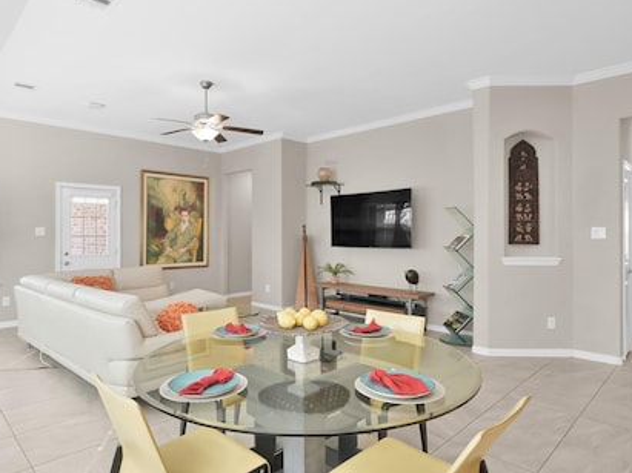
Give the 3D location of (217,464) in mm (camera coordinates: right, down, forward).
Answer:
(-343, 788, 1462)

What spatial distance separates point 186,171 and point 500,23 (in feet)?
17.3

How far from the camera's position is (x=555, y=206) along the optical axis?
441cm

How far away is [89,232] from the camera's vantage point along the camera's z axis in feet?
19.7

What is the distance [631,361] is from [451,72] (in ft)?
10.7

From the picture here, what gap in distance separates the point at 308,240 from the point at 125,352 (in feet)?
13.7

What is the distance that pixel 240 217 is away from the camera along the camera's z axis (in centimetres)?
838

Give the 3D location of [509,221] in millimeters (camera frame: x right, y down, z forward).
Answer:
(1988, -152, 4517)

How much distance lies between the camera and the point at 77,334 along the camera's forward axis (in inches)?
129

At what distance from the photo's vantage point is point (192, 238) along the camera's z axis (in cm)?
713

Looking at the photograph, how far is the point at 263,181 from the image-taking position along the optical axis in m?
6.81

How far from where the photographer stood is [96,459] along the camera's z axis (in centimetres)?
231

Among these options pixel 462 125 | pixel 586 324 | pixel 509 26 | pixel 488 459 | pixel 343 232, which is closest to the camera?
pixel 488 459

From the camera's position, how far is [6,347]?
4.39 m

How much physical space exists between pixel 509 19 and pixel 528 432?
2.83 meters

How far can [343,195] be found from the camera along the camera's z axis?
6244 mm

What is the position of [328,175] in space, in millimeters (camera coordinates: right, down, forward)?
(166, -892, 6275)

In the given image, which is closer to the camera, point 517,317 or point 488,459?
point 488,459

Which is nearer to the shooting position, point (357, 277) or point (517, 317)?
point (517, 317)

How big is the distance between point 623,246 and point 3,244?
6.91 meters

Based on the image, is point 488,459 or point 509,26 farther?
point 509,26

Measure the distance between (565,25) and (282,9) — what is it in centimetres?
211

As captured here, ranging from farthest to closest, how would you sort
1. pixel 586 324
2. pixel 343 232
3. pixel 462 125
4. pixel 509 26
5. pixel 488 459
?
pixel 343 232 → pixel 462 125 → pixel 586 324 → pixel 509 26 → pixel 488 459
